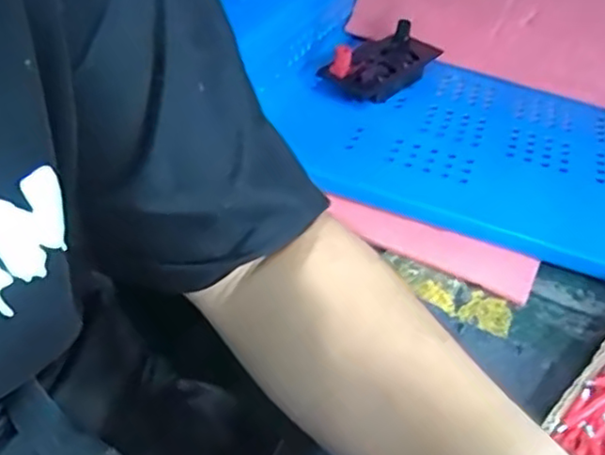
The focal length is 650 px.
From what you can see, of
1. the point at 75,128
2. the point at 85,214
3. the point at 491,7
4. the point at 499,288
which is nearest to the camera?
the point at 75,128

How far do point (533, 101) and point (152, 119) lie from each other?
48.2 centimetres

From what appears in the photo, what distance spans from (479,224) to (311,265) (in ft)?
0.681

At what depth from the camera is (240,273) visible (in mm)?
318

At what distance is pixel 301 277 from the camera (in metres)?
0.301

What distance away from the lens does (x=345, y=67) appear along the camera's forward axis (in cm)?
56.0

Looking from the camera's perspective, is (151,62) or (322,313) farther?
(322,313)

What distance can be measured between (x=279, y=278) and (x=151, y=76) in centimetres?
11.0

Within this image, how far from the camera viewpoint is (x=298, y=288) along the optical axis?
29.8 centimetres

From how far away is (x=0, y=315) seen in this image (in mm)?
269

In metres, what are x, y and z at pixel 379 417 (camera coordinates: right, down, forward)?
(0.030, 0.073, 0.252)

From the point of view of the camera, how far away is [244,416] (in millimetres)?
470

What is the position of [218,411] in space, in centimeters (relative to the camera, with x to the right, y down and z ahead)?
(-5.9, 12.9, 46.3)

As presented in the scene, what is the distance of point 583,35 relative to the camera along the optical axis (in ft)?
2.137

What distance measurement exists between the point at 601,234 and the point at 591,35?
0.905ft

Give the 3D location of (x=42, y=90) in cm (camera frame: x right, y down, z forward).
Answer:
(-8.9, -4.7, 22.5)

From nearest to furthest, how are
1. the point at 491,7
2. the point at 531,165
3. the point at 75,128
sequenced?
the point at 75,128 < the point at 531,165 < the point at 491,7

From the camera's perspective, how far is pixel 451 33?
0.682 metres

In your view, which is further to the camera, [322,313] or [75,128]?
[322,313]

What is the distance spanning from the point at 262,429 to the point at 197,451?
0.052 meters

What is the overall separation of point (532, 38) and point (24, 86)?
577 millimetres

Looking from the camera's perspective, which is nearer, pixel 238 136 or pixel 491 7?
pixel 238 136

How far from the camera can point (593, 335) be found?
42.7 cm
